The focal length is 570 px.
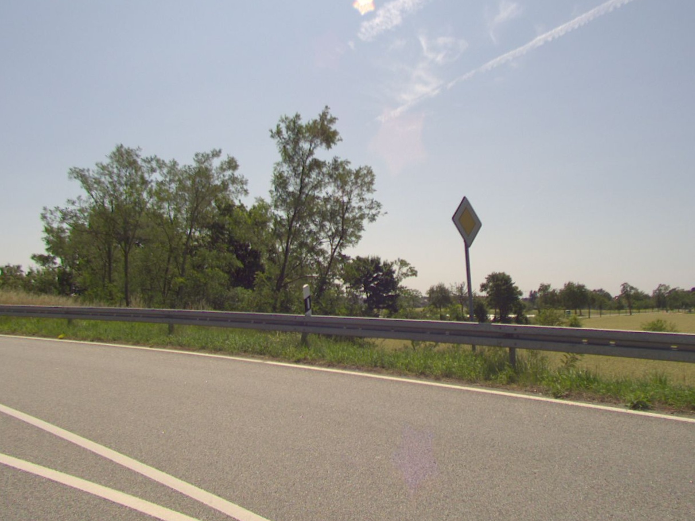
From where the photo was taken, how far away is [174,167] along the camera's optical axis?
26.8 m

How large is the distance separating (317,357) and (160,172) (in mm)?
17614

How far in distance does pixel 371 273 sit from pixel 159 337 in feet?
31.9

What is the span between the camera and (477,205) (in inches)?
350

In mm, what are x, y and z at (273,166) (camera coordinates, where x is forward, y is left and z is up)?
(19482, 2526, 3106)

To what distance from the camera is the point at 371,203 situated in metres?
17.9

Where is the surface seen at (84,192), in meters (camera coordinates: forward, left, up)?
(23.32, 10.77, 2.70)

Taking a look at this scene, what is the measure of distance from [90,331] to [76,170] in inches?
464

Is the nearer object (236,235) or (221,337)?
(221,337)

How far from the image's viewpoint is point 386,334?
9055 millimetres

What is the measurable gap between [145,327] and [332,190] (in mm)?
6796

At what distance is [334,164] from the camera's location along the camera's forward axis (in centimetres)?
1994

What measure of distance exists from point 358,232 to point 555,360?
45.0 feet

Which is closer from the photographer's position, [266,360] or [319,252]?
[266,360]

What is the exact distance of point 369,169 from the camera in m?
17.7

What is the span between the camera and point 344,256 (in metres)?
18.2

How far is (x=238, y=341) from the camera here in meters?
11.3

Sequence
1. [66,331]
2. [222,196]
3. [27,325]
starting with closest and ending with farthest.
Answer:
[66,331] < [27,325] < [222,196]

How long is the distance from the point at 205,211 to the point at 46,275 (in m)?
29.6

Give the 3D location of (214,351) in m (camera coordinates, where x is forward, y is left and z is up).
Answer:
(10.99, 2.57, -1.71)

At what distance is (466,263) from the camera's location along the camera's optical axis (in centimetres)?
889

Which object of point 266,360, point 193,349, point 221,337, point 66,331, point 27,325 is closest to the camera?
point 266,360

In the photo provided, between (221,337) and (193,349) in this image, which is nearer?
(193,349)
